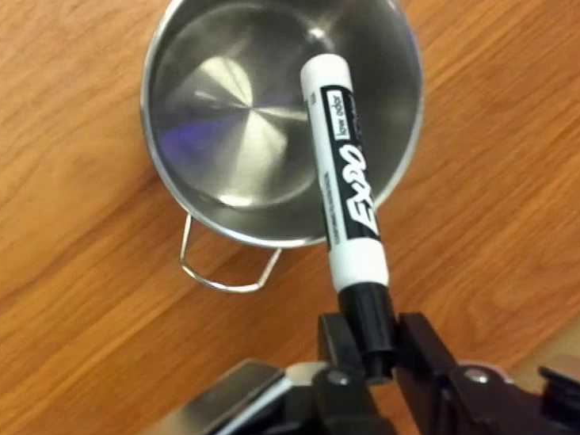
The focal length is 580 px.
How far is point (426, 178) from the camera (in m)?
0.270
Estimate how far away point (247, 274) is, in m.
0.264
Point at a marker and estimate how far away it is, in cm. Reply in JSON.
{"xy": [359, 266], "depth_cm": 17.2}
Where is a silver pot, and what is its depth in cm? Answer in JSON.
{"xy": [232, 46], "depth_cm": 23.7}
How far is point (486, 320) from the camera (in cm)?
29.4
